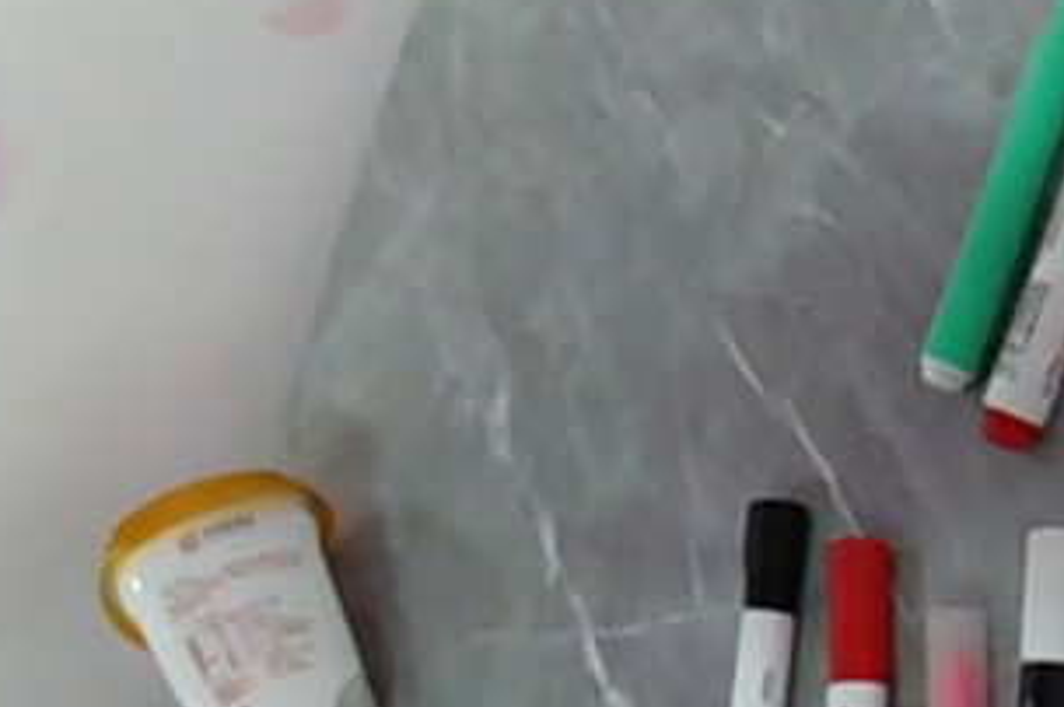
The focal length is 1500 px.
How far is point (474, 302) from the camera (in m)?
0.557
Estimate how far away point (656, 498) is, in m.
0.463
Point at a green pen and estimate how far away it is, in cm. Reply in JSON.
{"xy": [988, 267], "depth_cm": 36.8}
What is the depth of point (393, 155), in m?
0.627
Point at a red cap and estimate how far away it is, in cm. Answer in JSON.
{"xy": [862, 561], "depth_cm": 38.3}
